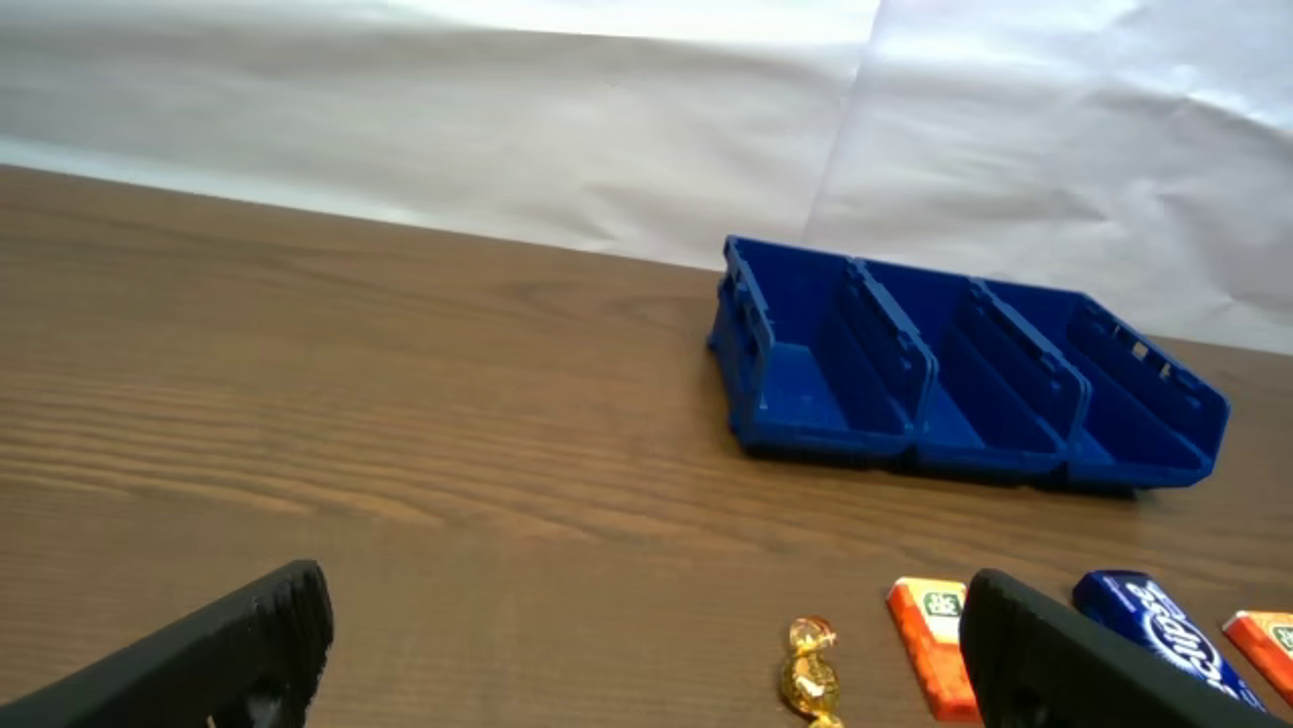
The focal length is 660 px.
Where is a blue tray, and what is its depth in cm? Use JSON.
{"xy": [910, 367], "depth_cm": 38.2}
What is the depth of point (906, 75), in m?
0.534
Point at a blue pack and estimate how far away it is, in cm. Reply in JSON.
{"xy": [1120, 597], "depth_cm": 31.7}
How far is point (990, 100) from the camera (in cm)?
54.7
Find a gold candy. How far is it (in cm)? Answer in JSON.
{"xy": [811, 684], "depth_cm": 26.0}
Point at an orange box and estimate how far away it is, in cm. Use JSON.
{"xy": [926, 599], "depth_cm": 31.0}
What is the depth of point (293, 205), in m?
0.572
